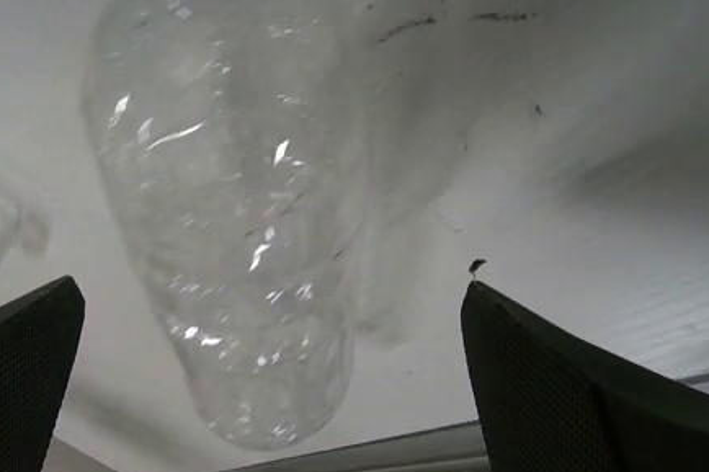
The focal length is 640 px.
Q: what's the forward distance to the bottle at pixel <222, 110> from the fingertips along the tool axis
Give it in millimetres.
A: approximately 62 millimetres
